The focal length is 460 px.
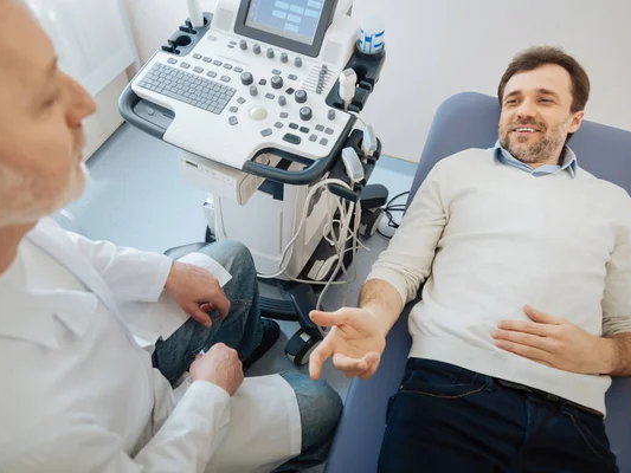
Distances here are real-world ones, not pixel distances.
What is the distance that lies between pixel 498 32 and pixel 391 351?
1278 mm

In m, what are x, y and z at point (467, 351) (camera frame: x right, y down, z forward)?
(0.34, 0.26, 1.04)

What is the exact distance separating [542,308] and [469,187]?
36cm

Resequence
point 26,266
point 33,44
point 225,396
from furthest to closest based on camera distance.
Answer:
point 225,396 → point 26,266 → point 33,44

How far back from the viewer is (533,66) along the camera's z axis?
4.33 feet

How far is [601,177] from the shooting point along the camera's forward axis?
1348 millimetres

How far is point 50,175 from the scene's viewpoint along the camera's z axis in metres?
0.62

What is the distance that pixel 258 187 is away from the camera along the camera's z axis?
1402mm

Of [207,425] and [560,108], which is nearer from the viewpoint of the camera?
[207,425]

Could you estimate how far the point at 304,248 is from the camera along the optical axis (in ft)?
5.50

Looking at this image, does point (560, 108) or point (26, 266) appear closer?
point (26, 266)

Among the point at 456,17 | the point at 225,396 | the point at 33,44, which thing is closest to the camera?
the point at 33,44

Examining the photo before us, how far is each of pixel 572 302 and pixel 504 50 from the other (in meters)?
1.10

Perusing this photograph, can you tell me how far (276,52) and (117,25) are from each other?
1229 mm

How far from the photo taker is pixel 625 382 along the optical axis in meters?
1.13

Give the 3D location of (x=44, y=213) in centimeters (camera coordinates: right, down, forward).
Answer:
(-38, -3, 64)

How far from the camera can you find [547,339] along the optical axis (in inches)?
39.5

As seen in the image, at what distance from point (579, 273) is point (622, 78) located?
40.4 inches

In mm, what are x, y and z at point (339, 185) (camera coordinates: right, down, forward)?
(59, -128, 1144)

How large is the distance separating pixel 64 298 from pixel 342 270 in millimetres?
1193

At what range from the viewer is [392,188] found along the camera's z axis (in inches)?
87.5

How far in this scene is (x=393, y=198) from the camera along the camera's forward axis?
6.93 feet

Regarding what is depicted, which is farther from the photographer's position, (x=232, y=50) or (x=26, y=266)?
(x=232, y=50)
